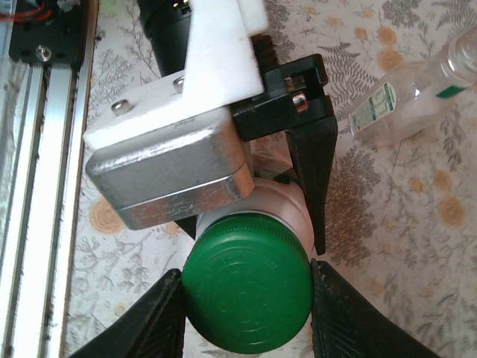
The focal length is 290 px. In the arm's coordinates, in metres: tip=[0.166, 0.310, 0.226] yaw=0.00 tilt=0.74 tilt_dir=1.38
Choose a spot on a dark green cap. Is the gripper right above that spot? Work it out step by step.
Dark green cap: pixel (247, 287)
Where the gripper would land: (245, 278)
Gap right in the image ≈ -0.001 m
Gap up in the image ≈ -0.002 m
Image right, in the arm's axes = (cos(yaw), sin(yaw)) = (cos(0.00), sin(0.00)) = (1.000, 0.000)
Image up, in the arm's axes = (-sin(yaw), cos(yaw)) = (0.000, 1.000)
Move = gap right × image right + gap up × image up = -0.001 × (1.000, 0.000) + (-0.002) × (0.000, 1.000) = (-0.001, -0.002) m
New position = tip + move = (0.166, 0.310) + (-0.001, -0.002) = (0.165, 0.308) m
Distance to move = √((-0.001)² + (-0.002)²) = 0.002 m
Lined up (within 0.02 m)? 0.002 < 0.02, so yes
